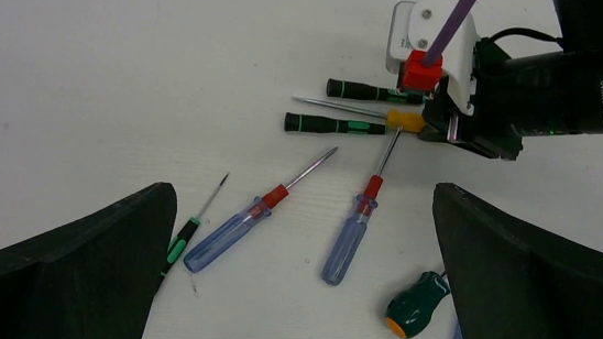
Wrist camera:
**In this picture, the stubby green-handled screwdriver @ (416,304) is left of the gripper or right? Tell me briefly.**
Confirmed: right.

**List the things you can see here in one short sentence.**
There are screwdrivers with blue, green, black and yellow handles, two dark gripper fingers, and a black and white device with a red block and a purple rod.

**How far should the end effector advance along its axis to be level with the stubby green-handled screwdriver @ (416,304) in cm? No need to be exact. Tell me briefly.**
Approx. 4 centimetres.

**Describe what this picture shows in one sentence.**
Several screwdrivers lie scattered on a pale surface, with dark gripper fingers at the lower edges and a black and white device with a red block at the upper right.

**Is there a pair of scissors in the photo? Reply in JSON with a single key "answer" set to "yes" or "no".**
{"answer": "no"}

